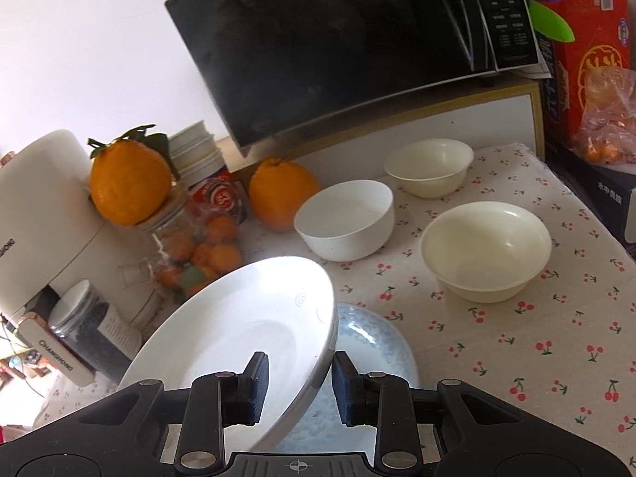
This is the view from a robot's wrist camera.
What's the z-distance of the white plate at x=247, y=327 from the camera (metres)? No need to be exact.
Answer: 0.21 m.
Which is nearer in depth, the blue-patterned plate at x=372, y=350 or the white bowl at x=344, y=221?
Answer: The blue-patterned plate.
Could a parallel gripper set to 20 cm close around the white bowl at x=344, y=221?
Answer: Yep.
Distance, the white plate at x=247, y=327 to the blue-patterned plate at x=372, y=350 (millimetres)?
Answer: 98 mm.
